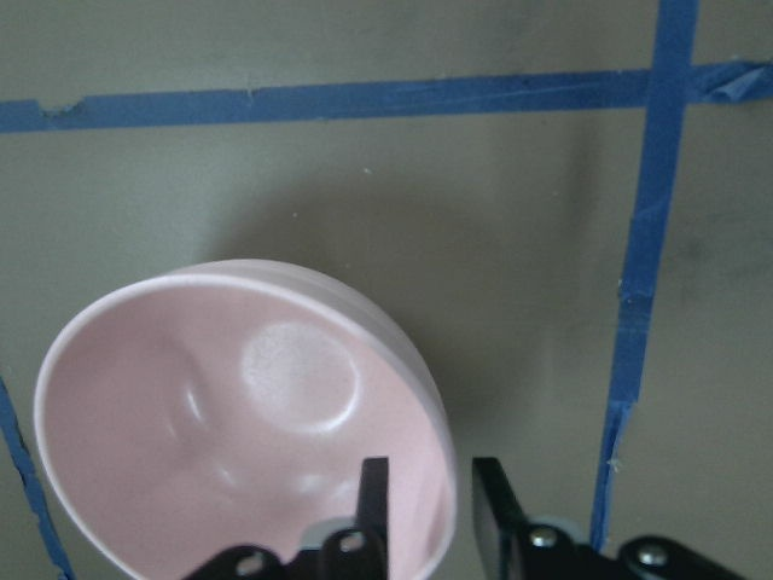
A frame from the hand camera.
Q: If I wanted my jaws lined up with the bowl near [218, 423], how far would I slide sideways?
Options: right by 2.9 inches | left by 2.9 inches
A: left by 2.9 inches
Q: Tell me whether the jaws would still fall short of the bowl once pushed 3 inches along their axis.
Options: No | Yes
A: No
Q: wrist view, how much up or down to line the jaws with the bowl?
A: Up by 0.2 inches.
